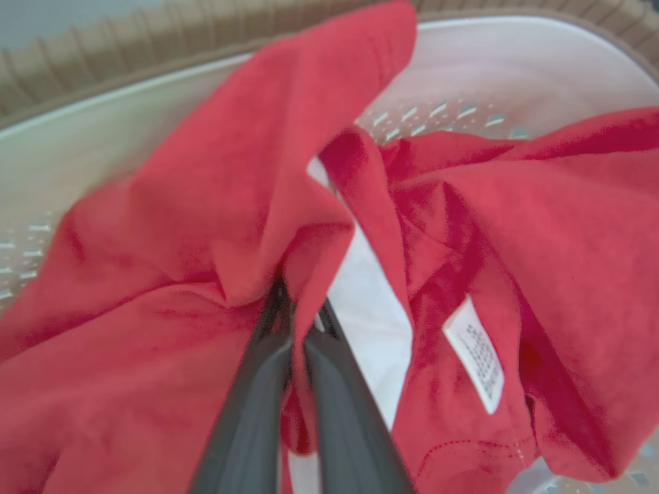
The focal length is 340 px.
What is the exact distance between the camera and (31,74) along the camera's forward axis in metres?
0.07

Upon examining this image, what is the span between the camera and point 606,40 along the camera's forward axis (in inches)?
4.51

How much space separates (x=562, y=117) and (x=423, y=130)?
51 mm

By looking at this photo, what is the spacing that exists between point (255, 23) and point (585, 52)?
0.352 feet

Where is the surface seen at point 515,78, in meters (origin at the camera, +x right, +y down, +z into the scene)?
(0.069, -0.063, 0.133)

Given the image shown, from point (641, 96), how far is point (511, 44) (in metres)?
0.05

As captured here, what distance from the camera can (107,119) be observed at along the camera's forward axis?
0.09 m

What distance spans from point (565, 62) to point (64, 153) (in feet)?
0.54

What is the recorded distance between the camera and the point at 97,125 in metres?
0.09

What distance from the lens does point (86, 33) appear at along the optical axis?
0.07 m

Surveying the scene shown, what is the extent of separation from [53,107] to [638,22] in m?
0.17

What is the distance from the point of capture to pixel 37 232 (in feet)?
0.37

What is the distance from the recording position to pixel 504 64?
129 millimetres

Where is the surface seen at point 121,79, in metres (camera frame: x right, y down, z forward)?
(-0.053, -0.043, 0.081)

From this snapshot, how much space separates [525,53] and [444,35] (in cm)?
3.1

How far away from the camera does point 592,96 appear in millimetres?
128

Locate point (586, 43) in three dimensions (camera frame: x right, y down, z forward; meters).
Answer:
(0.083, -0.066, 0.116)

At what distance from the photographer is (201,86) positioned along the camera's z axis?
94mm
